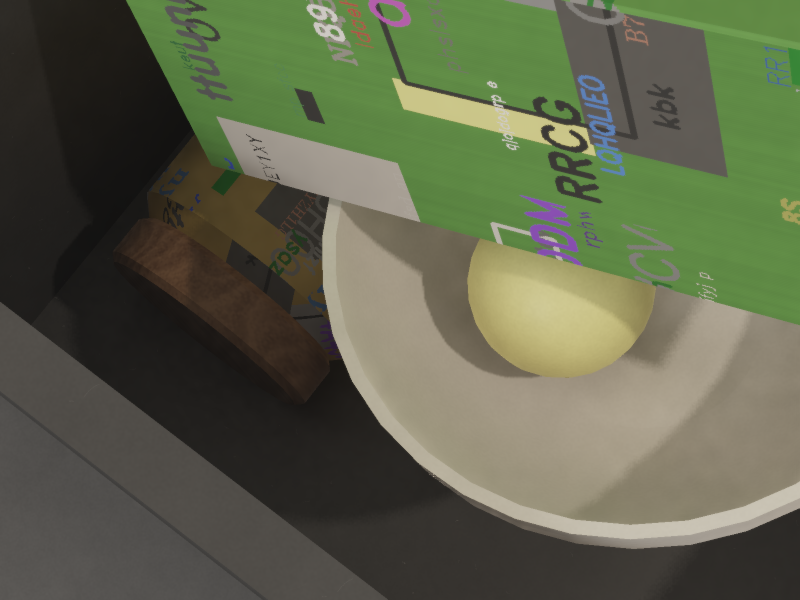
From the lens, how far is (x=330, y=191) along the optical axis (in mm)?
426

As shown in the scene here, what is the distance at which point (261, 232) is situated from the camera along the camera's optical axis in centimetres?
48.9

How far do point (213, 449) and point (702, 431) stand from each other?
157 mm

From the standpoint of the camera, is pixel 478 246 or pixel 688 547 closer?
pixel 478 246

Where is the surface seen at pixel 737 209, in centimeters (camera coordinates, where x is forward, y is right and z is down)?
(35.8, 6.2, -1.7)

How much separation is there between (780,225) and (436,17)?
7.3 cm

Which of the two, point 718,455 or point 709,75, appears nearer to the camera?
point 709,75

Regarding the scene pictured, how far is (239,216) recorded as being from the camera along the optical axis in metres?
0.49

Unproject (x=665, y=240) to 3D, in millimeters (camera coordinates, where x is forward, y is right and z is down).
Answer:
(379, 51, -12)

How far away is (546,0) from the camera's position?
1.088 feet

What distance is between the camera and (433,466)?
0.40 meters

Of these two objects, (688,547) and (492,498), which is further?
(688,547)

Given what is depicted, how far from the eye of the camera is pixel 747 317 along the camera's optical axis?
1.506 ft

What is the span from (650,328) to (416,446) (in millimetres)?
82

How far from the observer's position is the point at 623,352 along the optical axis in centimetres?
44.2

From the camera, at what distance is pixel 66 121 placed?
48.9cm

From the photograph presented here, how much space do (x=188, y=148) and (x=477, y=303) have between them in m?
0.11
